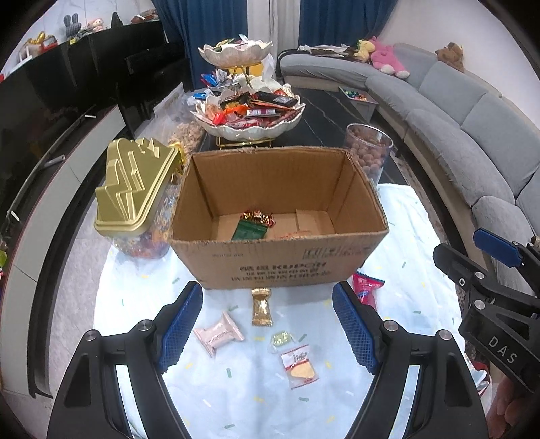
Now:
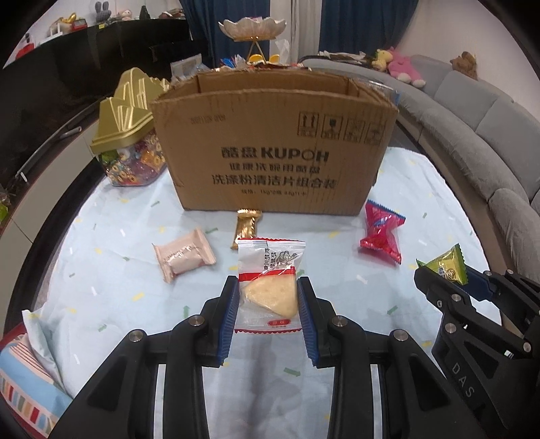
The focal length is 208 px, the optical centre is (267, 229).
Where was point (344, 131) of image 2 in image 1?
[340, 252]
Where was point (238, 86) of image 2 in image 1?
[236, 166]
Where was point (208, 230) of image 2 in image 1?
[230, 308]
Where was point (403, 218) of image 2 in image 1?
[383, 281]
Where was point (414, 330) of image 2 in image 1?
hidden
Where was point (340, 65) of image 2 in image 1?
[322, 60]
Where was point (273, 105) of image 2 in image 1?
[284, 247]
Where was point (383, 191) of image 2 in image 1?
hidden
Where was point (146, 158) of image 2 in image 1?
[155, 237]
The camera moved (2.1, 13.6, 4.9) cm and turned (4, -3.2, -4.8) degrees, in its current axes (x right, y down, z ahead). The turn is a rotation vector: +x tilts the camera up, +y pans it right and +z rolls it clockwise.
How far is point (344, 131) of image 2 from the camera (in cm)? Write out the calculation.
In image 1: (340, 252)
Lens distortion: too large to triangulate
Depth ~ 16.4 cm
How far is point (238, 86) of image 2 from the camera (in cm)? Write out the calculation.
In image 1: (236, 166)
Lens distortion: too large to triangulate
Depth ~ 25.1 cm
